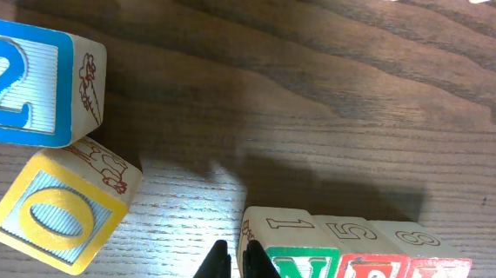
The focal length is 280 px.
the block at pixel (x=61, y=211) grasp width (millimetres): 29
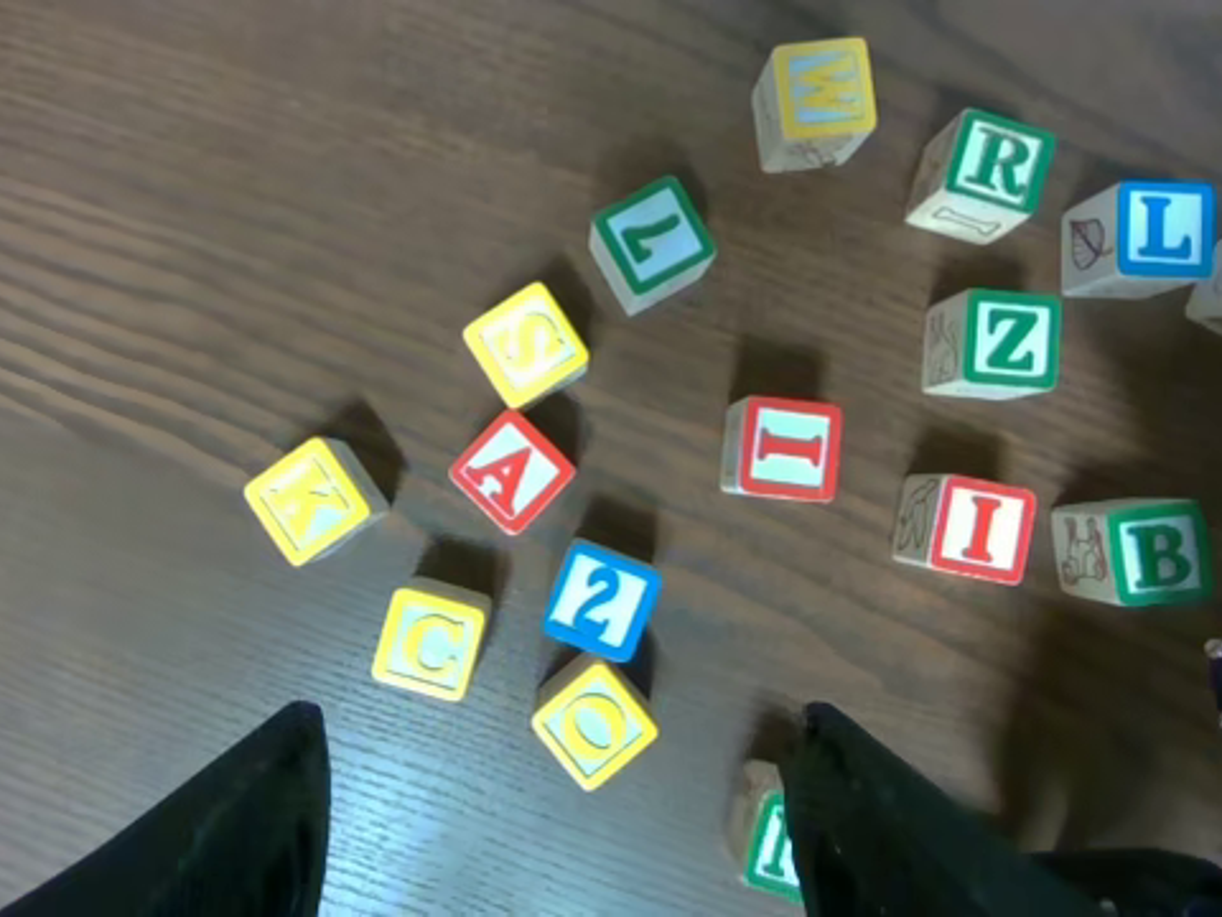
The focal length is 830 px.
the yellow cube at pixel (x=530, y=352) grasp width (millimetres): 30
